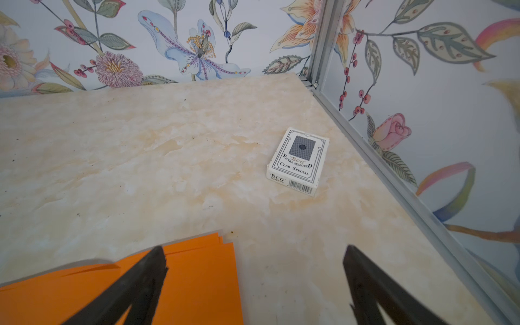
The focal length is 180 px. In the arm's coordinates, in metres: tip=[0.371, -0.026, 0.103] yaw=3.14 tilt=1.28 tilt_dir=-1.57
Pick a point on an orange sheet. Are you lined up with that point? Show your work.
Orange sheet: at (199, 293)
Going straight down, the gripper lands at: (254, 301)
Offset right in the picture ~ -0.047 m
Offset up in the picture ~ 0.002 m
Picture right, in the arm's axes = (cos(yaw), sin(yaw)) = (cos(3.14), sin(3.14)) = (-1.000, 0.002)
Picture up, in the arm's axes = (-sin(yaw), cos(yaw)) = (-0.002, -1.000)
Move = offset right * picture right + offset up * picture up = -0.047 * (-1.000, 0.002) + 0.002 * (-0.002, -1.000) = (0.047, -0.002) m
Goal = tip + move = (0.371, -0.026) + (0.047, -0.002) = (0.418, -0.028) m
Distance to move = sqrt(0.047**2 + (-0.002)**2) = 0.047 m
Lined up (within 0.02 m)? 0.047 >= 0.02, so no
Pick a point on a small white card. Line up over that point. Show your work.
Small white card: at (295, 167)
Going straight down, the gripper lands at: (254, 301)
Offset right in the picture ~ 0.053 m
Offset up in the picture ~ 0.131 m
Picture right, in the arm's axes = (cos(yaw), sin(yaw)) = (cos(3.14), sin(3.14)) = (-1.000, 0.002)
Picture up, in the arm's axes = (-sin(yaw), cos(yaw)) = (-0.002, -1.000)
Move = offset right * picture right + offset up * picture up = 0.053 * (-1.000, 0.002) + 0.131 * (-0.002, -1.000) = (-0.053, -0.131) m
Goal = tip + move = (0.371, -0.026) + (-0.053, -0.131) = (0.318, -0.157) m
Distance to move = sqrt((-0.053)**2 + (-0.131)**2) = 0.141 m
Lined up before moving (within 0.02 m)? 0.141 >= 0.02, so no
